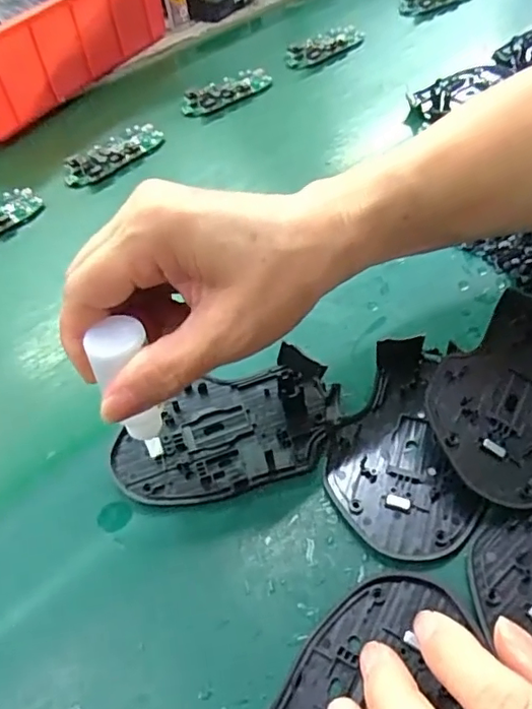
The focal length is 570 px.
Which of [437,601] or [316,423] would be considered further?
[316,423]

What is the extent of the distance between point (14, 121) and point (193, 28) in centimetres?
26.8

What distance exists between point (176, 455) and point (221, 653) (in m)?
0.09

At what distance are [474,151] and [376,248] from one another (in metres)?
0.06

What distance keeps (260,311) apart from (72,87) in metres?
0.49

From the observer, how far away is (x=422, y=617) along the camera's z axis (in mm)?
192

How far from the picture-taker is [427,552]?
0.24 meters

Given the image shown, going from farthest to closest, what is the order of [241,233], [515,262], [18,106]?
[18,106], [515,262], [241,233]

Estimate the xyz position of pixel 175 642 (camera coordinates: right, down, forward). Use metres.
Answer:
(-0.037, 0.118, 0.231)

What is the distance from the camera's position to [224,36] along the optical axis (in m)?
0.68

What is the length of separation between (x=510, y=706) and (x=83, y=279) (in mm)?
189

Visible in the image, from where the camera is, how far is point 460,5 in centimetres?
65.1

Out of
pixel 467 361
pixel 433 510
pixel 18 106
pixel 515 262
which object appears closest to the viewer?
pixel 433 510

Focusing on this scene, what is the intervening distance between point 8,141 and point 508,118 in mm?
462

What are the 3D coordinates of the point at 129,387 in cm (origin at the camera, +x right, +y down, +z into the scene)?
(-5.1, 1.2, 21.3)

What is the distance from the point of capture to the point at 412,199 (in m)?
0.23

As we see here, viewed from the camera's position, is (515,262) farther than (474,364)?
Yes

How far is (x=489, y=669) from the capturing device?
163 mm

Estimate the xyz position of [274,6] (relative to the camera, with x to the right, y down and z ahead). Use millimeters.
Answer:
(11, -445, 724)

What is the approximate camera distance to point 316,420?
11.30 inches

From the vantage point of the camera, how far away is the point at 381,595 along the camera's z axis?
232 mm

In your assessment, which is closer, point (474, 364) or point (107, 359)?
point (107, 359)

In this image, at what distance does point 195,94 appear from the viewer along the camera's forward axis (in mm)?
548
